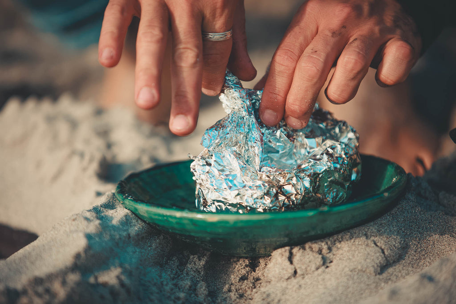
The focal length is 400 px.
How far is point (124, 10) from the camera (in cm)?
26.0
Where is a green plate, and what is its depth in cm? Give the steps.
Location: (252, 230)
Endpoints: (127, 208), (393, 203)
Span in pixels = √((393 − 127)² + (208 − 203)²) = 266 px
Actual span ≈ 17.2 cm
Distance = focal length × actual span / span in pixels = 400 × 17.2 / 266 = 25.9 cm
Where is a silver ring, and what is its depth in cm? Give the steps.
Location: (217, 36)
Endpoints: (202, 37), (232, 34)
Span in pixels = √((232 − 202)² + (37 − 34)²) = 30 px
Actual span ≈ 2.0 cm
Distance = focal length × actual span / span in pixels = 400 × 2.0 / 30 = 26.7 cm
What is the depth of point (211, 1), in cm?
26.5
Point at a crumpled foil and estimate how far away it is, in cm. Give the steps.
Location: (272, 160)
Endpoints: (191, 157), (360, 164)
Span in pixels = √((360 − 191)² + (164 − 157)²) = 169 px
Actual span ≈ 12.4 cm
Distance = focal length × actual span / span in pixels = 400 × 12.4 / 169 = 29.3 cm
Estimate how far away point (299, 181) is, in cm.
28.0
